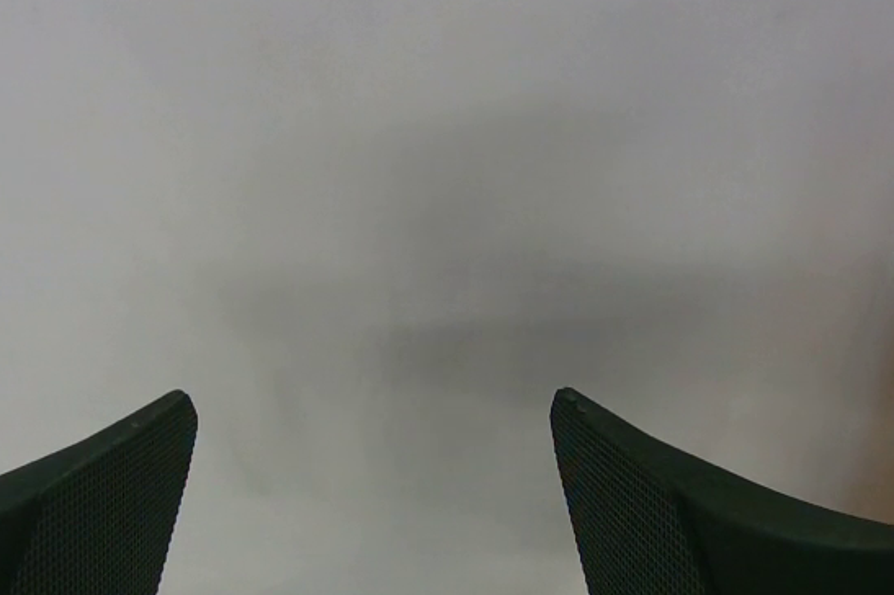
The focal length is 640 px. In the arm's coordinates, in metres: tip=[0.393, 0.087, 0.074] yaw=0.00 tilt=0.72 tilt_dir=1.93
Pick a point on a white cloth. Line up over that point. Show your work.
White cloth: at (366, 185)
Where the gripper would land: (431, 343)
Offset right in the picture: about -0.020 m
Offset up in the picture: about 0.050 m
Picture right, in the arm's axes = (cos(yaw), sin(yaw)) = (cos(0.00), sin(0.00)) = (1.000, 0.000)
Picture up, in the arm's axes = (-sin(yaw), cos(yaw)) = (0.000, 1.000)
Move = offset right * picture right + offset up * picture up = -0.020 * (1.000, 0.000) + 0.050 * (0.000, 1.000) = (-0.020, 0.050) m
New position = tip + move = (0.393, 0.087) + (-0.020, 0.050) = (0.373, 0.137) m
Distance to move = sqrt((-0.020)^2 + 0.050^2) = 0.054 m
Lined up before moving (within 0.02 m)? 0.054 >= 0.02, so no
